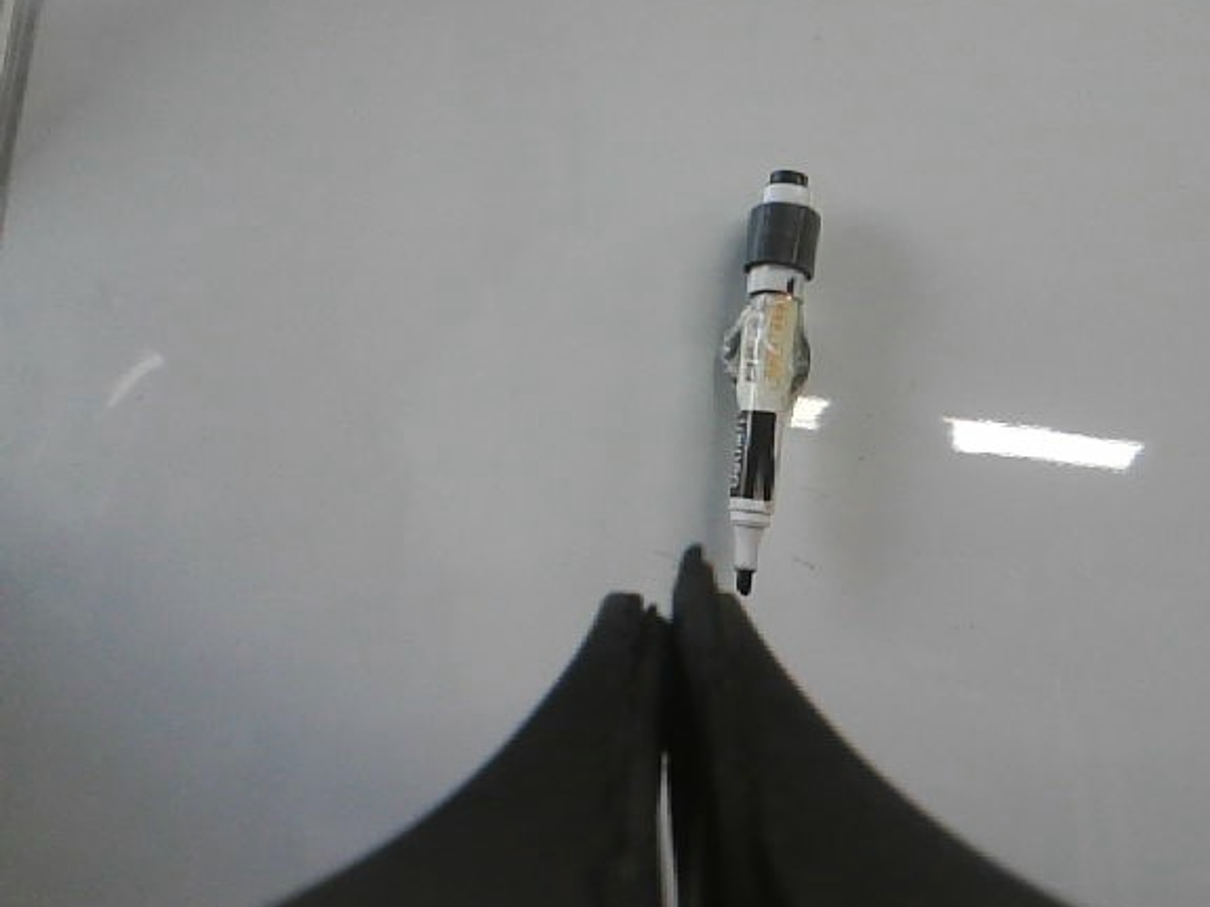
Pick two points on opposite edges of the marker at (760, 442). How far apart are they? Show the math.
Real span ≈ 13.8 cm
Edges: (750, 592), (779, 171)
Span in the image = √((779 - 750)² + (592 - 171)²) = 422 px
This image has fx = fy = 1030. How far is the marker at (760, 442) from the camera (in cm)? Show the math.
Depth = focal length × real span / span in the image = 1030 × 13.8 / 422 = 33.7 cm
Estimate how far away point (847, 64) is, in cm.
36.7
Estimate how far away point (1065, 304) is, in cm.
35.8
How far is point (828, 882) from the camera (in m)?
0.065
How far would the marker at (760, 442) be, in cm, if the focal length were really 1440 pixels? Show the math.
Depth = focal length × real span / span in the image = 1440 × 13.8 / 422 = 47.1 cm
